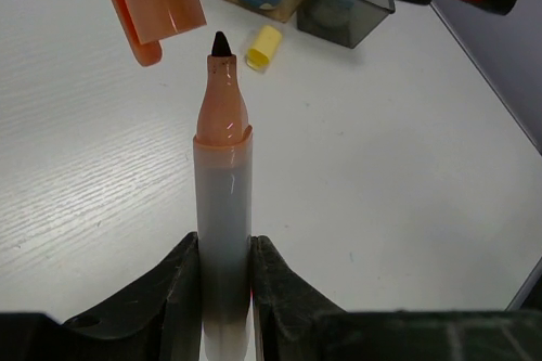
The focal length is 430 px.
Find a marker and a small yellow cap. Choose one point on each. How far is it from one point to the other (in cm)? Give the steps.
Marker: pixel (223, 130), depth ≈ 10.1 cm
Small yellow cap: pixel (261, 51), depth ≈ 38.6 cm
Offset in the image plane ≈ 11.8 cm
Depth offset = 38.6 − 10.1 = 28.5 cm
Straight-line distance = √(offset in the image plane² + depth offset²) = √(11.8² + 28.5²) = 30.8 cm
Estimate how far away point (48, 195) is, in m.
0.279
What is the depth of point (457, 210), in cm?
44.5
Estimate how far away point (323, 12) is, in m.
0.423
